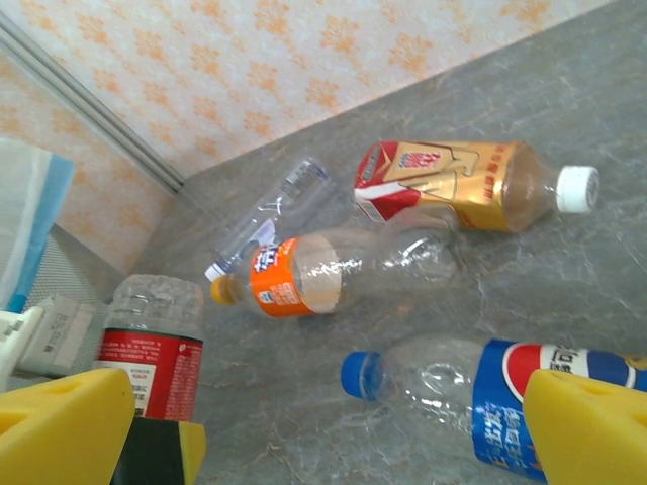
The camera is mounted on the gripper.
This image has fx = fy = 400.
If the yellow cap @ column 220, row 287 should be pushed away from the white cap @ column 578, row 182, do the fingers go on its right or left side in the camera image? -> right
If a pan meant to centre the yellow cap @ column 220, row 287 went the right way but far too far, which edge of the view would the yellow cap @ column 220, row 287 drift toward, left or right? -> right
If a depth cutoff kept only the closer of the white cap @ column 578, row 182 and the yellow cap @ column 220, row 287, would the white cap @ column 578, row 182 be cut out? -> no
